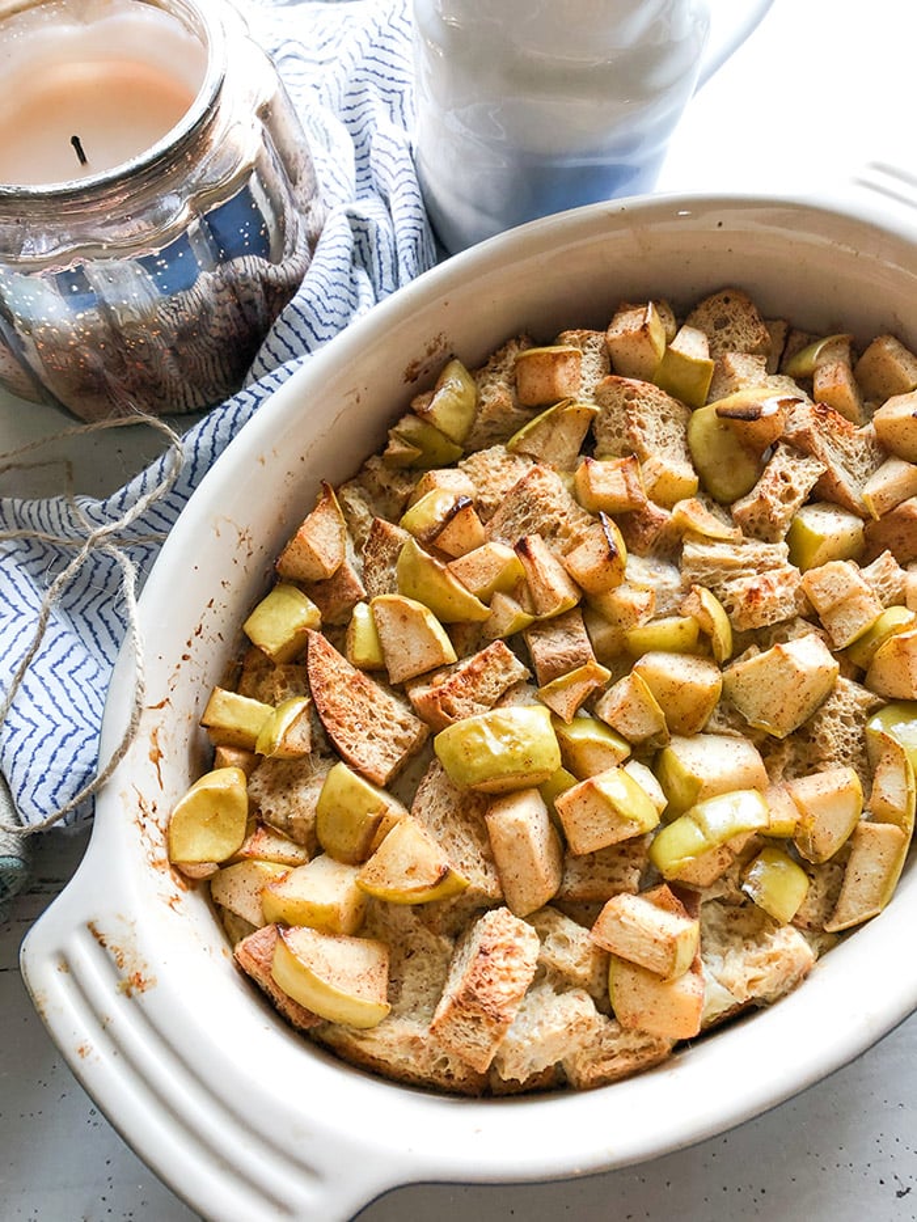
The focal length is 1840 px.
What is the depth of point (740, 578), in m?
0.464
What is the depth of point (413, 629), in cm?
45.8
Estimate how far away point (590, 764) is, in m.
0.444
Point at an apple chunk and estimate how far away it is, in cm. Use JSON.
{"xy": [501, 749], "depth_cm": 43.3}
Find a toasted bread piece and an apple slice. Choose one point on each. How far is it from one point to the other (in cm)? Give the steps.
Toasted bread piece: pixel (405, 1055), depth ~ 42.5 cm
Apple slice: pixel (333, 975), depth ~ 42.2 cm
Gap in the image plane ~ 2.5 cm
Depth gap = 42.5 - 42.2 = 0.3 cm
Straight-line distance = sqrt(gap in the image plane**2 + depth gap**2) = sqrt(2.5**2 + 0.3**2) = 2.5 cm
